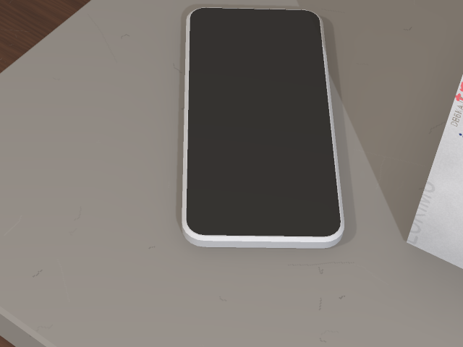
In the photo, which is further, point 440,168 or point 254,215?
point 254,215

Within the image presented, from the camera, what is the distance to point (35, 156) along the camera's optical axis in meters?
0.46

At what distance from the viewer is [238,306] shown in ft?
1.35

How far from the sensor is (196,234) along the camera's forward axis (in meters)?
0.42

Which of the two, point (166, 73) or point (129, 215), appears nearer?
point (129, 215)

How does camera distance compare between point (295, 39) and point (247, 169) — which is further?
point (295, 39)

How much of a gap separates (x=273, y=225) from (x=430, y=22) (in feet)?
0.57

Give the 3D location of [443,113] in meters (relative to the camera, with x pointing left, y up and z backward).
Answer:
(-0.109, 0.031, -0.488)

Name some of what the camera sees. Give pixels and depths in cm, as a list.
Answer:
- phone (259, 131): 46.4 cm

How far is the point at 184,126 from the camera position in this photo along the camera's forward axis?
465mm

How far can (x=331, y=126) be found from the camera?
18.43 inches

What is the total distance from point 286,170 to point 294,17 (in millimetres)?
106

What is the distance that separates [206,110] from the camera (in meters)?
0.47

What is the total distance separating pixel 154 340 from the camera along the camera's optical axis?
40.0 centimetres

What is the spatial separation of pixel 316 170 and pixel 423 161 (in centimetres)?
5.7

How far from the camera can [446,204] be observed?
1.321 ft

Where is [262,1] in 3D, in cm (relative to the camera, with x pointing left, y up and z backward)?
(-1.7, 9.7, -53.4)
